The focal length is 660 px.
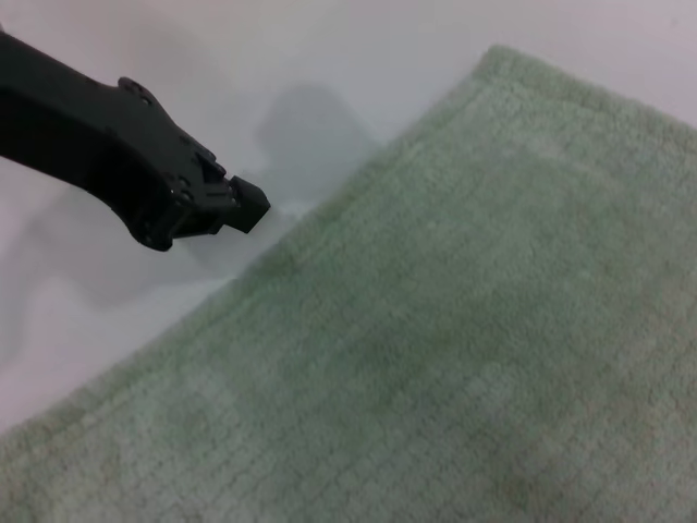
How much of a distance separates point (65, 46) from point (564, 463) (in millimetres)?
388

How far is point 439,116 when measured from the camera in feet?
1.16

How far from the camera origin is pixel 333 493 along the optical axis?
0.25 m

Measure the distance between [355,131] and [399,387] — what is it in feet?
0.49

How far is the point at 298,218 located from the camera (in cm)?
32.9

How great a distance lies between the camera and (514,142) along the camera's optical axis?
336 millimetres

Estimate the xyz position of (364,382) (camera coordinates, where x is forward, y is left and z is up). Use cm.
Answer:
(27.4, -0.3, -5.0)

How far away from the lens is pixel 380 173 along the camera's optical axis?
33.7 cm

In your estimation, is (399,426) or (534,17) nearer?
(399,426)

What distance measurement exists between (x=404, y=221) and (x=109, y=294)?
0.481ft

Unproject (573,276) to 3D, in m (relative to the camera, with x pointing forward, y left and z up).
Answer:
(0.288, -0.095, -0.006)

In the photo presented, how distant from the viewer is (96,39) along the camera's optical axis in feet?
1.42

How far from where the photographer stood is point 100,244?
0.34 m

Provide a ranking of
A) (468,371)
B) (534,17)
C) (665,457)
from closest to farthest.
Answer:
(665,457)
(468,371)
(534,17)

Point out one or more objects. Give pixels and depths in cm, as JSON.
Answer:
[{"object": "towel", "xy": [456, 360], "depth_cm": 27.4}]

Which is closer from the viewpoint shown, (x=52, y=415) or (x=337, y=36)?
(x=52, y=415)

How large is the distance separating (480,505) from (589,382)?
6.5 centimetres

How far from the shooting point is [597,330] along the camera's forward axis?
27.3 centimetres
